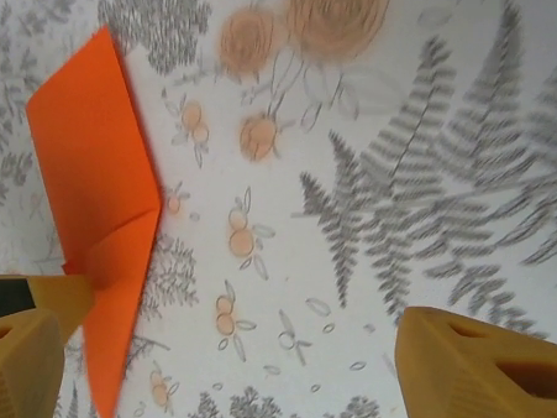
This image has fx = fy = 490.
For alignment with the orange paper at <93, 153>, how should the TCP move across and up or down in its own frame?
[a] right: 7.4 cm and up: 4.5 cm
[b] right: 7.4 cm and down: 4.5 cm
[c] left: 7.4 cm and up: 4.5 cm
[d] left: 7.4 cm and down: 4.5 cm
[d] left: 7.4 cm and down: 4.5 cm
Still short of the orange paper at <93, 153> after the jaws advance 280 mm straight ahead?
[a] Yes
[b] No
[b] No
